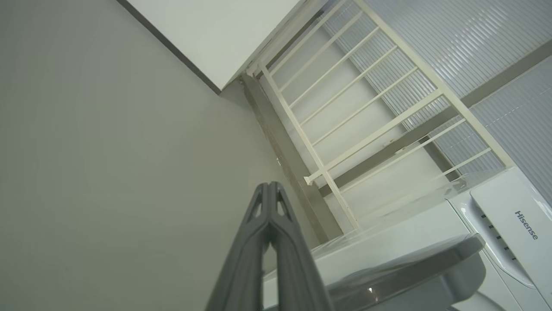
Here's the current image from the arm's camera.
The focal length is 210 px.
From the lens, the point at (x=213, y=166) is about 0.90 metres away.
Between the point at (x=302, y=188) and the point at (x=299, y=83), the one closer to the camera is the point at (x=302, y=188).
Of the point at (x=307, y=126) and the point at (x=180, y=112), the shallower in depth is the point at (x=180, y=112).
A string stretched from the point at (x=307, y=126) to the point at (x=213, y=166) would measure 0.75 metres.
The estimated depth of the point at (x=286, y=100) from the camera is 1.52 metres.
The distance between the lens and the point at (x=362, y=115) is 1.26 metres.
The direct distance between the point at (x=299, y=83) and the point at (x=362, y=115) works out to 0.49 metres.
The point at (x=286, y=100) and the point at (x=302, y=188) sit about 0.65 metres from each other.
